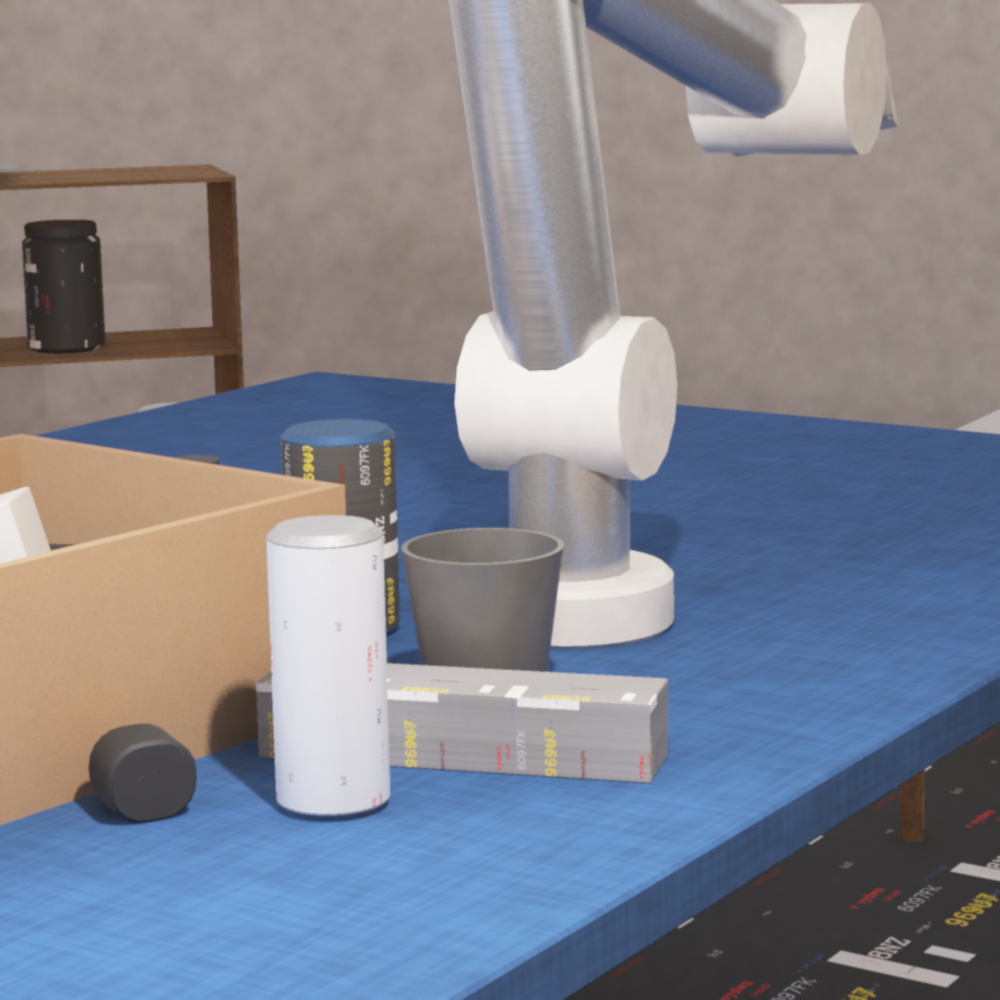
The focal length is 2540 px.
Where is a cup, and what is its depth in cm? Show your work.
Position in the image: (484, 597)
Edge pixels: (409, 593), (556, 601)
Apparent size = √((556 − 409)² + (601 − 593)²) = 147 px
Actual size ≈ 7.6 cm
Depth = focal length × actual size / apparent size = 2540 × 7.6 / 147 = 131.3 cm
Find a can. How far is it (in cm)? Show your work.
Position in the image: (329, 666)
Edge pixels: (324, 515), (332, 820)
Apparent size = √((332 − 324)² + (820 − 515)²) = 305 px
Actual size ≈ 14.0 cm
Depth = focal length × actual size / apparent size = 2540 × 14.0 / 305 = 116.6 cm
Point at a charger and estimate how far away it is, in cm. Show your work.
Position in the image: (142, 773)
Edge pixels: (100, 739), (184, 806)
Apparent size = √((184 − 100)² + (806 − 739)²) = 107 px
Actual size ≈ 5.0 cm
Depth = focal length × actual size / apparent size = 2540 × 5.0 / 107 = 118.7 cm
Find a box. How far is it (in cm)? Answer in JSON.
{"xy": [516, 722], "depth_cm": 122.0}
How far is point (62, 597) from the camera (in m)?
1.18
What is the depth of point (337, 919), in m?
1.04
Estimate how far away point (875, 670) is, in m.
1.40
